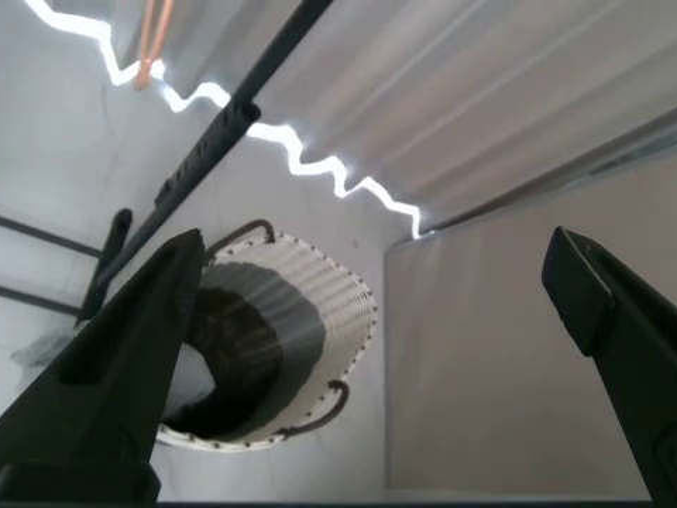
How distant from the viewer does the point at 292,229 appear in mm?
1438

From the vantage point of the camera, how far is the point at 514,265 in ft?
4.234

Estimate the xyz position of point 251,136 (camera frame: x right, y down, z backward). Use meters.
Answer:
(-0.273, -0.371, -1.445)

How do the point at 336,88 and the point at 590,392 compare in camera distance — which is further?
the point at 336,88

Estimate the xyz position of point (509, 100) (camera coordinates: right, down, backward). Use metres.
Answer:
(0.471, -0.422, -1.256)

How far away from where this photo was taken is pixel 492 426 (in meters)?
1.172

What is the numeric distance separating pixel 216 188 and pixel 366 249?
0.561 meters

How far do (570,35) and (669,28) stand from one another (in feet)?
0.668

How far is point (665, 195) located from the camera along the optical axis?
105.6 cm

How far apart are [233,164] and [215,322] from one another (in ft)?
1.627

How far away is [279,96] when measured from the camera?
4.438 ft

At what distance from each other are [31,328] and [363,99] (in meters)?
1.000

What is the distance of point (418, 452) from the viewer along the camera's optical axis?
51.18 inches

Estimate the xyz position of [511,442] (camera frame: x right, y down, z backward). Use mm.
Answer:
(425, 463, -1121)

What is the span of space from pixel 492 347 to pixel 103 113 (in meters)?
1.194

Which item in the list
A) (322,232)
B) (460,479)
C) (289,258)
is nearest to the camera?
(289,258)

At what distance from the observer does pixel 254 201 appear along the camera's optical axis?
138.0cm

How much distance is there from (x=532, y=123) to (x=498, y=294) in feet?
1.639

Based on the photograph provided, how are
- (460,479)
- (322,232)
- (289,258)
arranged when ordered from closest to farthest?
1. (289,258)
2. (460,479)
3. (322,232)

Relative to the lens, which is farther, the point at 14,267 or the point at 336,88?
the point at 336,88

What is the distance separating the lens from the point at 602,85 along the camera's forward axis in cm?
116.4

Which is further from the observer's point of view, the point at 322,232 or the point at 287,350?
the point at 322,232

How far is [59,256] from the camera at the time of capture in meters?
1.009
